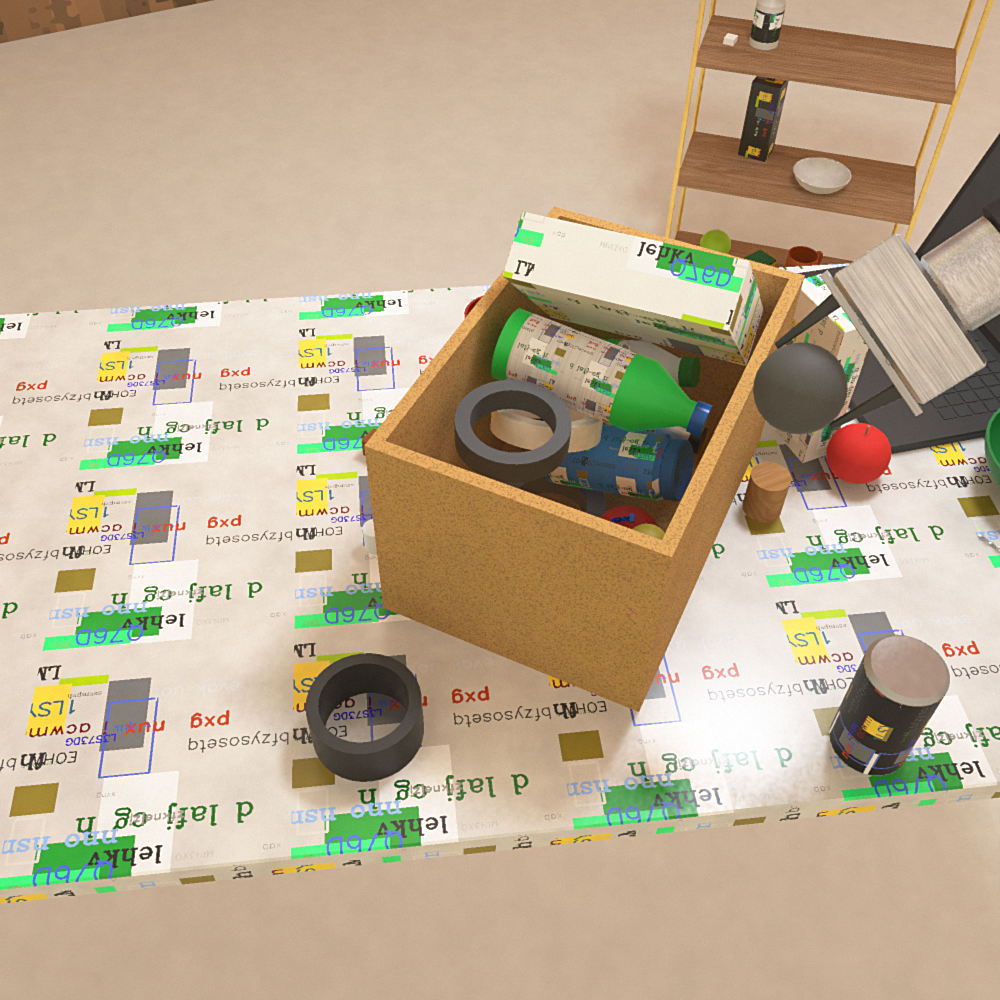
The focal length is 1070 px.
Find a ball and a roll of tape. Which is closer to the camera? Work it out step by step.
Ball: at (800, 388), depth ≈ 74.9 cm
Roll of tape: at (354, 683), depth ≈ 94.0 cm
Compare the depths: 74.9 < 94.0
Closer: ball
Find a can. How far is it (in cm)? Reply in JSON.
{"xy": [888, 704], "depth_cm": 82.9}
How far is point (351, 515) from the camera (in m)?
1.10
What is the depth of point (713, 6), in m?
2.44
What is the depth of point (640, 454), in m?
1.01
